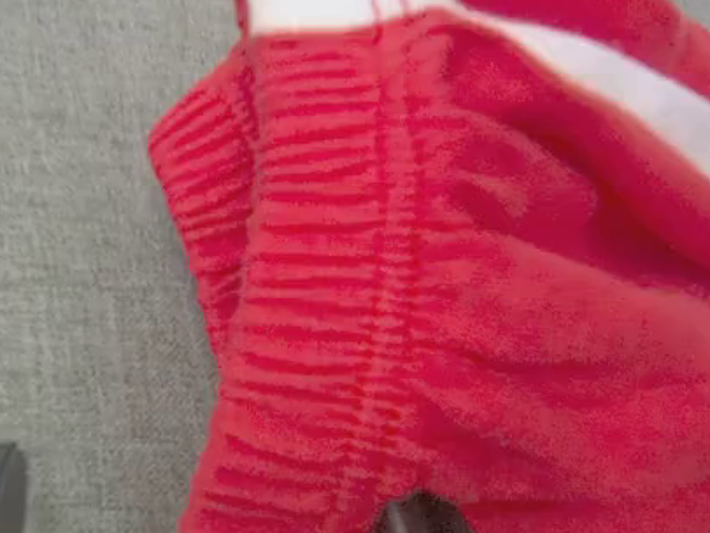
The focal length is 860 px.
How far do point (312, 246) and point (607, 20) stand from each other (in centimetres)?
6.8

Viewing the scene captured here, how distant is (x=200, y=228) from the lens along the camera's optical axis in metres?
0.124

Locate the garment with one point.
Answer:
(688, 404)

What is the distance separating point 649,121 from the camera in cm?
12.3

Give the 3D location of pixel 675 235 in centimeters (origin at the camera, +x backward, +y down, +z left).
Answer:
(-12.9, -0.4, -4.4)

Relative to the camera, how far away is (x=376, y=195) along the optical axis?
0.090m

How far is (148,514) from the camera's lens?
0.398 feet

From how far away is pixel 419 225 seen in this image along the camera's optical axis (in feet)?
0.297

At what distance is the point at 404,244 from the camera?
8.9 cm

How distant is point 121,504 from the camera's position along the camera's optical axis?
4.76 inches

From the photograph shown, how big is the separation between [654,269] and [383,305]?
6.3cm

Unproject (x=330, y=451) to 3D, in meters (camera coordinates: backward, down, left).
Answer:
(-0.087, 0.019, 0.003)

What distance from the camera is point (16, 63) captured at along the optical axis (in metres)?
0.156
